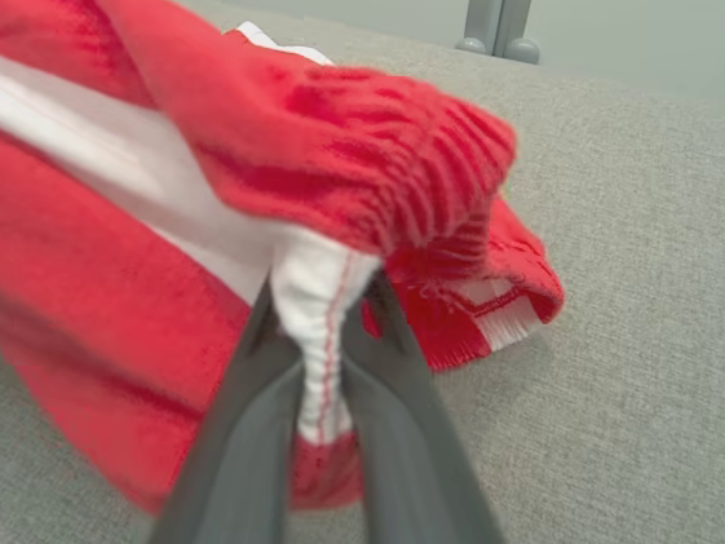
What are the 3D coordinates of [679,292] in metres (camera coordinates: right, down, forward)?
(0.123, 0.008, 0.261)

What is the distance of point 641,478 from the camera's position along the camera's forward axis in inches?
8.12

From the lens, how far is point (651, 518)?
19.9 centimetres

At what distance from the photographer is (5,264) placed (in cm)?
11.0

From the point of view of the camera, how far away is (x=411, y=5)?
71.7cm

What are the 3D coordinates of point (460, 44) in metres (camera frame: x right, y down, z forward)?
(0.114, -0.262, 0.721)

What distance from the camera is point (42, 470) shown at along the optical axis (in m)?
0.20

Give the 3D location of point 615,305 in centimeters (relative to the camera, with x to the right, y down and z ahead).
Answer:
(9.6, 1.2, 25.3)

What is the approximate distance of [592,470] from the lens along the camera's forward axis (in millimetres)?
207

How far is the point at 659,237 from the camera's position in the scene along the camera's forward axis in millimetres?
285

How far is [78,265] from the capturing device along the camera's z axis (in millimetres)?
109

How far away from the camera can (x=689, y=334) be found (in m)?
0.25
